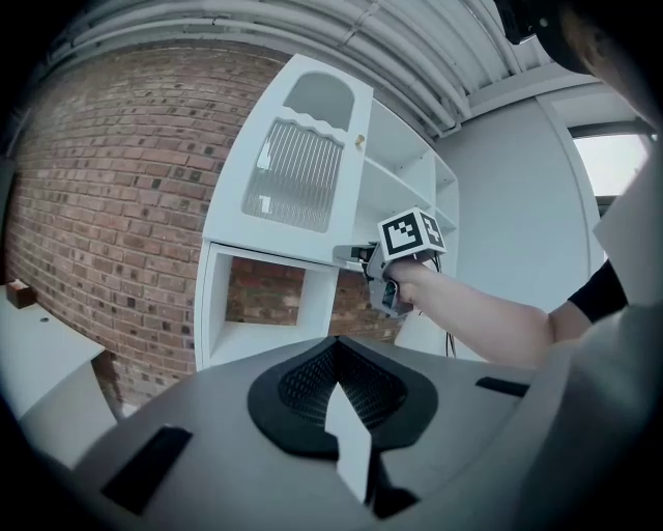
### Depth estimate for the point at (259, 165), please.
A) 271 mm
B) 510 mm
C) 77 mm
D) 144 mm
A

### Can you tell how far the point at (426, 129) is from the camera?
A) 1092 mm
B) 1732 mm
A

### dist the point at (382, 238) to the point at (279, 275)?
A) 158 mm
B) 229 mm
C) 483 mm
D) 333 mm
C

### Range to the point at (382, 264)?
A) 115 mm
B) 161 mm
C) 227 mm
C

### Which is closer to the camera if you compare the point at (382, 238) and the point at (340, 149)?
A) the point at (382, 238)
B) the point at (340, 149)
A

